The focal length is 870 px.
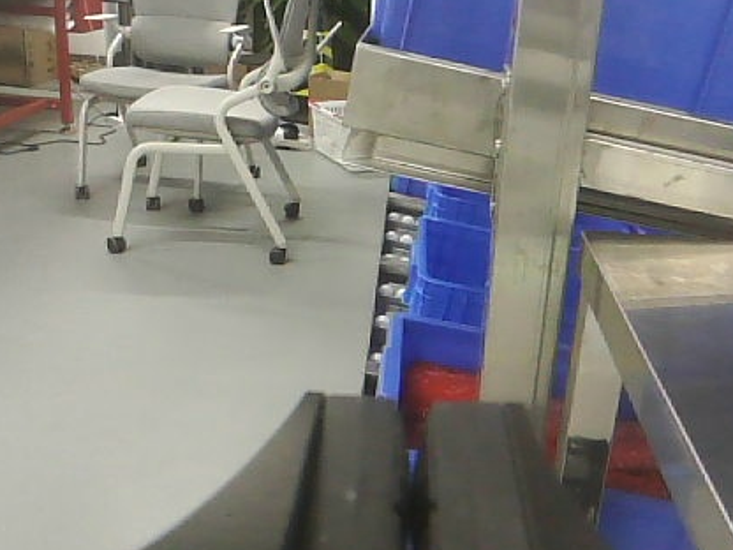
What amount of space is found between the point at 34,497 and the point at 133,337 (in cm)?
58.5

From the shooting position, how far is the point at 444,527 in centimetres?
8.8

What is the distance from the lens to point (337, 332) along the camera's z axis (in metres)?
2.107

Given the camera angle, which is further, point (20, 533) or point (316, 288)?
point (316, 288)

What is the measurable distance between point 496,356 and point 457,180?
155 millimetres

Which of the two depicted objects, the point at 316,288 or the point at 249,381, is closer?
the point at 249,381

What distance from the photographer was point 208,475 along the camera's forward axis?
1559 mm

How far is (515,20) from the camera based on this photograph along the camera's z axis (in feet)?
2.144

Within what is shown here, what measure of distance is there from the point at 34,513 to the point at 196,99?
132.3 centimetres

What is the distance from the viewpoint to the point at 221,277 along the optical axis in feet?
7.773

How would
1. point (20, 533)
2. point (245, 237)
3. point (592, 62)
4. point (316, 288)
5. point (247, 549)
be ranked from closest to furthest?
point (247, 549)
point (592, 62)
point (20, 533)
point (316, 288)
point (245, 237)

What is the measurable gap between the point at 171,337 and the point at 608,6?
4.789ft

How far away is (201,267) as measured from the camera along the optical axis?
242.8cm

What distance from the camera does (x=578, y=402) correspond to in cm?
69.3

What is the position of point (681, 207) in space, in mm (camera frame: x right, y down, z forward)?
(256, -55, 703)

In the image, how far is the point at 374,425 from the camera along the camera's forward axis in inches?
4.35

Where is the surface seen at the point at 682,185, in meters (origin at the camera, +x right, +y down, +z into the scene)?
(0.256, -0.072, 0.699)

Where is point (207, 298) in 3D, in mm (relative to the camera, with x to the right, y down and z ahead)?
(-408, 61, 2243)

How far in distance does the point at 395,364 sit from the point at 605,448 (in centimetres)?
38.6

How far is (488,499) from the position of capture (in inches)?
3.64

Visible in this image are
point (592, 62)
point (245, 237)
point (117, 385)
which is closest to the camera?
point (592, 62)

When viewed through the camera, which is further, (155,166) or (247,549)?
(155,166)

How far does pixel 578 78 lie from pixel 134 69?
2536 mm
